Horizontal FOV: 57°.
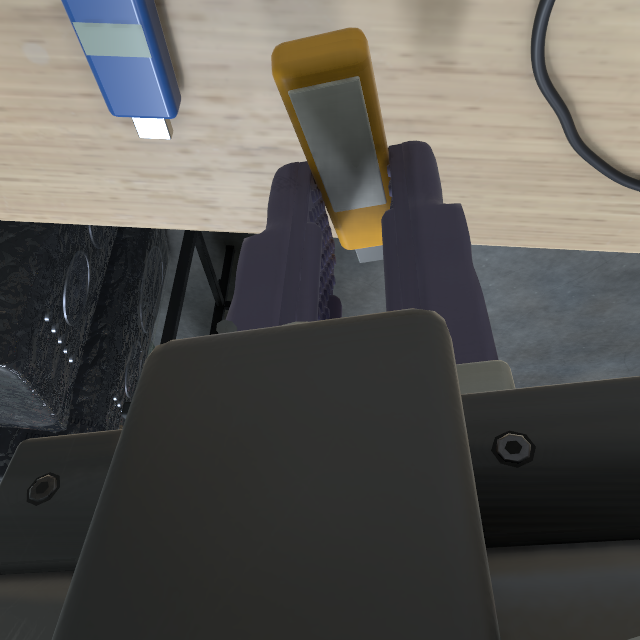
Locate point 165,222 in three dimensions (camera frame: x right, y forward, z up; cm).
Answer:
(-7.2, 27.2, 4.5)

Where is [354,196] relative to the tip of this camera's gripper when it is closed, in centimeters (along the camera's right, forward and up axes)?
(-0.2, -0.7, -0.1)

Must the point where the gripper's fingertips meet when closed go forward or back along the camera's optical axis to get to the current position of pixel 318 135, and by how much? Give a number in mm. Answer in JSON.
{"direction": "back", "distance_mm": 30}

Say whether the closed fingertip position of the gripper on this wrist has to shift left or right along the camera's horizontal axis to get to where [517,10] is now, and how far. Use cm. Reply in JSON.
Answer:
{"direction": "right", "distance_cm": 4.6}

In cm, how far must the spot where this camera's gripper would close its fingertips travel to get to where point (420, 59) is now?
6.2

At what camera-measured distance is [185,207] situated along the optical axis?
261 millimetres

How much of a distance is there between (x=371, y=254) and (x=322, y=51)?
0.269 feet

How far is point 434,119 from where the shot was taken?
205mm

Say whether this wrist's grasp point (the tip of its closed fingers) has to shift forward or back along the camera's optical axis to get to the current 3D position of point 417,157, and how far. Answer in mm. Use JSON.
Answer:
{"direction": "back", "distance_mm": 20}

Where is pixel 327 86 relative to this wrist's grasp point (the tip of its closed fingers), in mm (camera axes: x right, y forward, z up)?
(-9, -43, 13)

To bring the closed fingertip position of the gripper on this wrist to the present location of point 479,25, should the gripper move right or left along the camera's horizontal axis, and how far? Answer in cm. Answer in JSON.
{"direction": "right", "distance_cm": 3.7}

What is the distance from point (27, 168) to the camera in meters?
0.245

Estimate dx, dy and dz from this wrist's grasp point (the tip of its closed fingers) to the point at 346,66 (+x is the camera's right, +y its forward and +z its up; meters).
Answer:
(-0.006, -0.046, 0.015)

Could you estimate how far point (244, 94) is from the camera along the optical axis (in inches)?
7.94

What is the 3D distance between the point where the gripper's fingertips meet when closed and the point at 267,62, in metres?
0.068

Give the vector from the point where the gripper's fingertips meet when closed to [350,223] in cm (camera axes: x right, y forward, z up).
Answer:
(-0.2, 0.6, -0.6)

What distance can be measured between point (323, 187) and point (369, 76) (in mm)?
36

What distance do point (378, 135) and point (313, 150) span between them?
1.5 centimetres

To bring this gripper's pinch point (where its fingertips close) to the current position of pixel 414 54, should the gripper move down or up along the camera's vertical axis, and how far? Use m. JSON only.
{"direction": "up", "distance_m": 0.051}

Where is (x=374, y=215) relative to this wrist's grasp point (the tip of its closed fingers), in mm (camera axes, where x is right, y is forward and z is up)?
(4, 3, -4)
